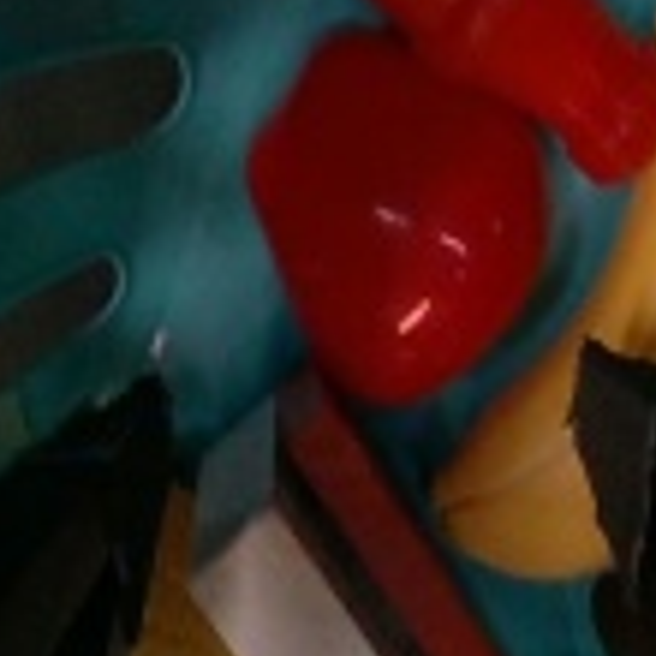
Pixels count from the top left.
how far is point x=635, y=432 from point x=456, y=629 in real life
Use centimeters. Answer in JSON.
Answer:
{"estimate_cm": 6.9}
Range to point x=253, y=605? Use centimeters. Answer in JSON.
Answer:
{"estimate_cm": 16.9}
which is deeper point x=635, y=432 or point x=259, y=551
Answer in JSON.
Answer:
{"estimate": "point x=259, y=551"}
Camera distance of point x=265, y=360? Use centimeters. Answer in JSON.
Answer:
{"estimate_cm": 19.2}
does point x=515, y=557 sit further than 28 centimeters away from the lens
Answer in JSON.
Answer:
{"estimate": false}
Could you figure out which of point x=2, y=533 and point x=456, y=629 is farther away? Answer in JSON.
Answer:
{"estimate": "point x=456, y=629"}
